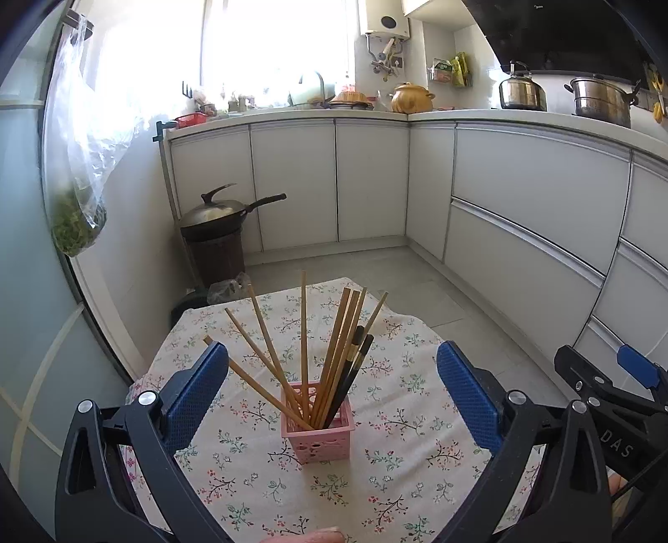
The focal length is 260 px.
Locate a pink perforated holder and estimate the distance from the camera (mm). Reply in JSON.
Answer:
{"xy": [320, 435], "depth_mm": 229}

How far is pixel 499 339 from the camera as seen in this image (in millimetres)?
800

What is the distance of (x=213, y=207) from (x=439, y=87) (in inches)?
61.16

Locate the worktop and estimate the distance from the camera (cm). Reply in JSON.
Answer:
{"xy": [397, 460], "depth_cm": 27.5}

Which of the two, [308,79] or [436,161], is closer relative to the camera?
[436,161]

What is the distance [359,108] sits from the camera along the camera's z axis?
1.219 meters

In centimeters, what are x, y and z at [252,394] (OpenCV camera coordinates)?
(-13.6, 20.1, 38.0)

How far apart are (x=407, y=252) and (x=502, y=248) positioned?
72.8 cm

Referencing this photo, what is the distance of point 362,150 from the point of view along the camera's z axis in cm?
118.6

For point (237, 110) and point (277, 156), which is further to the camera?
point (237, 110)

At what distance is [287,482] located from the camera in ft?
0.817

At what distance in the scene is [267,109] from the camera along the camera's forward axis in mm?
1449

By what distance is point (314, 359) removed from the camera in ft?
1.479

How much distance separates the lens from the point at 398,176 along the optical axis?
1.298 meters

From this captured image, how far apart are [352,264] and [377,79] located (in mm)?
1369

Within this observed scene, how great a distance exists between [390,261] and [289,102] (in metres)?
1.240

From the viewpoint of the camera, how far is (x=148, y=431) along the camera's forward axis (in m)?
0.049

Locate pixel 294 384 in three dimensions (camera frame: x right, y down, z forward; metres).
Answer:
(-0.048, 0.135, 0.290)
